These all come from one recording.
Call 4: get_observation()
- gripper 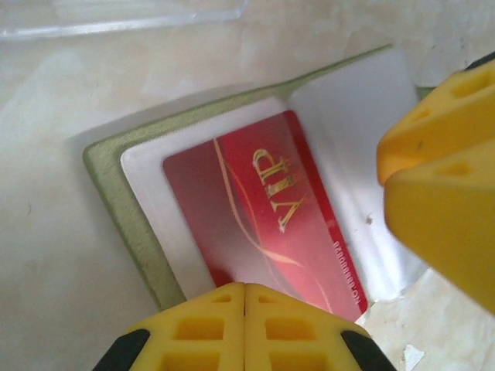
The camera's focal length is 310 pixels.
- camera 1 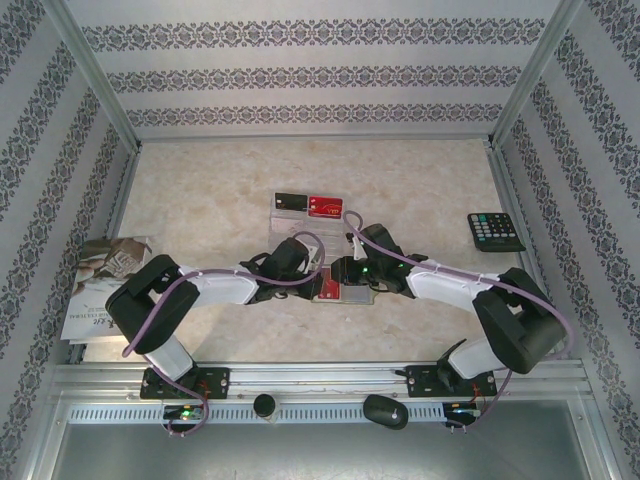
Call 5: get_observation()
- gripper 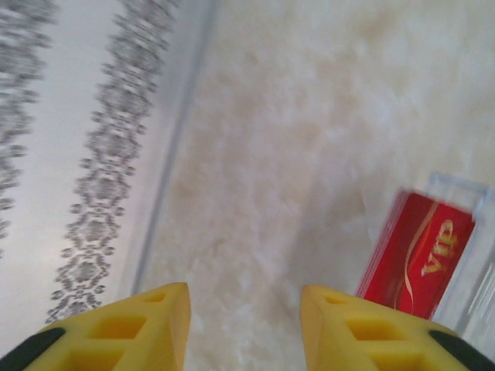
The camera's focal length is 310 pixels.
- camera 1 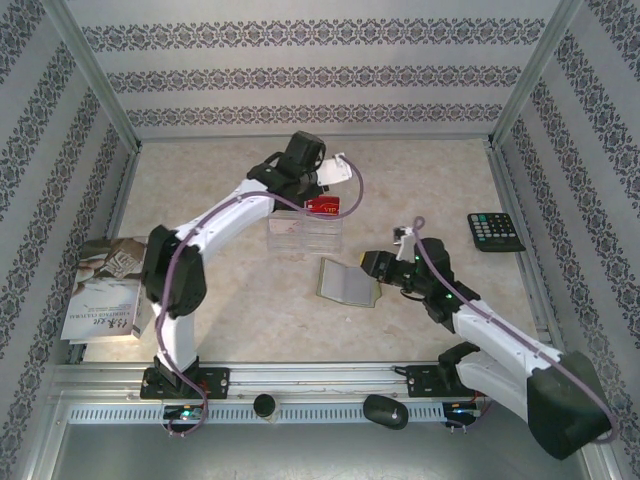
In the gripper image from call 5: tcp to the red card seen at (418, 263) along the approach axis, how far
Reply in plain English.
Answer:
Moving straight along its axis, the tool tip reaches the level of the red card seen at (418, 263) after 5.0 centimeters.
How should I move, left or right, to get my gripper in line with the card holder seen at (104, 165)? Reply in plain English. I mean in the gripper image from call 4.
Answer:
The side of the gripper that the card holder seen at (104, 165) is on is the left.
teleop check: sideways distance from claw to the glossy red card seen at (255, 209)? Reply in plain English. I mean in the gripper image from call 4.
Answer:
The lateral move that lines the hand up with the glossy red card seen at (255, 209) is 0.3 centimeters to the right.
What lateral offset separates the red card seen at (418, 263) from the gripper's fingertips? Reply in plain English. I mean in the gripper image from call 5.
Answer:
I need to move sideways to line up with the red card seen at (418, 263), and the move is 8.6 centimeters to the right.
